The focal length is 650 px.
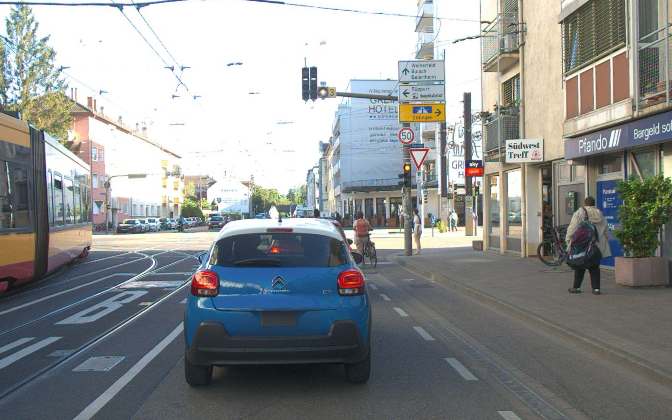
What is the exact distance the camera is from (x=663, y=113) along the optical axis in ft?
35.9

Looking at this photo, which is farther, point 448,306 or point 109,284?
point 109,284

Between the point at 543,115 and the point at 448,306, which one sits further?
the point at 543,115

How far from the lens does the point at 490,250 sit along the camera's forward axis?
74.5 feet

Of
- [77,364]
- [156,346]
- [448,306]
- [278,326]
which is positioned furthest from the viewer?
[448,306]

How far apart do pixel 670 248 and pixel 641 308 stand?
10.5ft

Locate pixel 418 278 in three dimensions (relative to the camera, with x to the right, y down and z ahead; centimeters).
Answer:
(203, 161, 1604)

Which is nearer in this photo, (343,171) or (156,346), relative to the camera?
(156,346)

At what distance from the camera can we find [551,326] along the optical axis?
8554 millimetres

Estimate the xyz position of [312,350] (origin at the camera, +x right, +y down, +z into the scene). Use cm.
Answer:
(-20, 114, 552)

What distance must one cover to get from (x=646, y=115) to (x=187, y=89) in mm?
14090

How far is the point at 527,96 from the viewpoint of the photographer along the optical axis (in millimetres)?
18750

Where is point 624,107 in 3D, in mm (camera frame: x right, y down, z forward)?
(5368, -1818, 11968)

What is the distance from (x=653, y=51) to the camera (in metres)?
11.1

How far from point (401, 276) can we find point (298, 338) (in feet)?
38.0

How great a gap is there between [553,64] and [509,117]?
2519mm

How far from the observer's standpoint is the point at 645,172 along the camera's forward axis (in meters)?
12.7

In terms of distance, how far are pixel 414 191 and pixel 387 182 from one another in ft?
21.7

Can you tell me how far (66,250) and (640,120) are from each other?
13.3m

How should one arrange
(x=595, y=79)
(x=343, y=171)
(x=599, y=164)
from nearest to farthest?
(x=595, y=79) < (x=599, y=164) < (x=343, y=171)

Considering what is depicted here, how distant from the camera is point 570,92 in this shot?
1434cm

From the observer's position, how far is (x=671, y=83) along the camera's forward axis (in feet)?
34.6

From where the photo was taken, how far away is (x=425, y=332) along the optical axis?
340 inches
